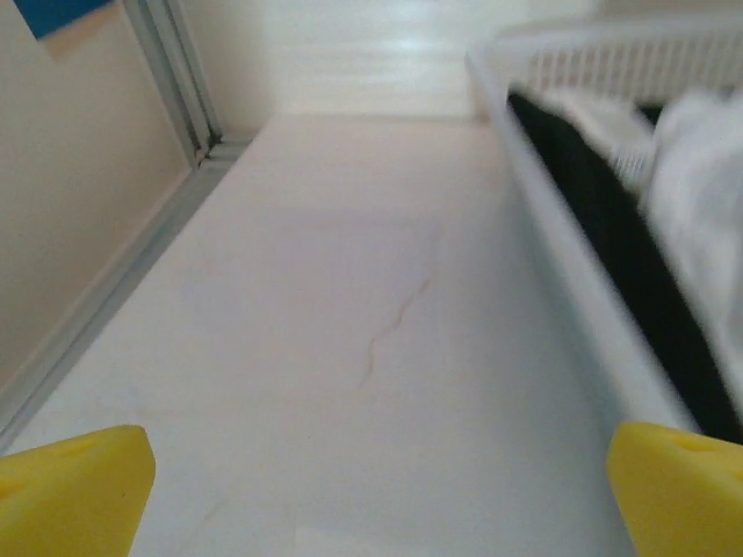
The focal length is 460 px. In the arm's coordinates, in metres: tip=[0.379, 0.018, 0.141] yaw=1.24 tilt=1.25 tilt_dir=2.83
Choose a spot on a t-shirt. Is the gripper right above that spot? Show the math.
T-shirt: pixel (700, 192)
Spot straight below the gripper: below the image
Error right in the image ≈ 0.136 m
Error up in the image ≈ 0.120 m
Image right, in the arm's axes = (cos(yaw), sin(yaw)) = (cos(1.24), sin(1.24)) = (0.325, 0.946)
Image up, in the arm's axes = (-sin(yaw), cos(yaw)) = (-0.946, 0.325)
Move = error right × image right + error up × image up = 0.136 × (0.325, 0.946) + 0.120 × (-0.946, 0.325) = (-0.069, 0.168) m
Target = tip + move = (0.379, 0.018) + (-0.069, 0.168) = (0.310, 0.186) m
Distance to move = √((-0.069)² + 0.168²) = 0.182 m
Lined up (within 0.02 m)? 0.182 ≥ 0.02, so no
